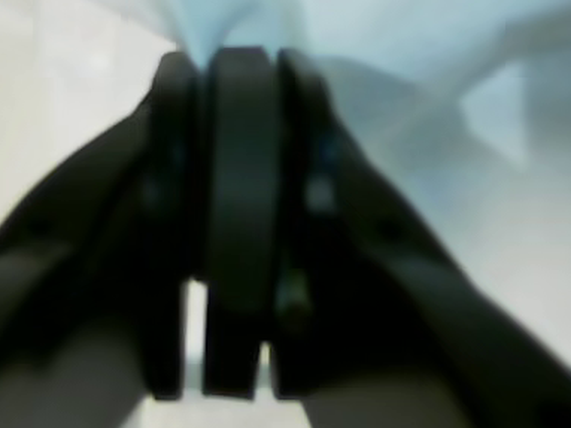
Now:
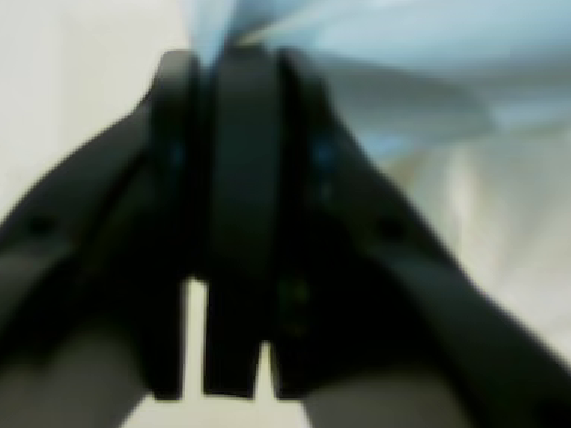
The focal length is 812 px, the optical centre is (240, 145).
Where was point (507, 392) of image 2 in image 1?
on the gripper
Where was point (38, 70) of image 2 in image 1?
out of view
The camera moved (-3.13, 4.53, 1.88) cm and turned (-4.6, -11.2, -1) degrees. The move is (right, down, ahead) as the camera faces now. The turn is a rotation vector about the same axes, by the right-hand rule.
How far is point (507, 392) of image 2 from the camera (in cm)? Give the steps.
Same point in image 1: it moves with the camera, so can't triangulate
Estimated depth ~ 6.5 cm
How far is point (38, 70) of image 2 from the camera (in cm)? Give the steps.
Same point in image 1: out of view, so can't triangulate
Estimated depth ~ 19.9 cm
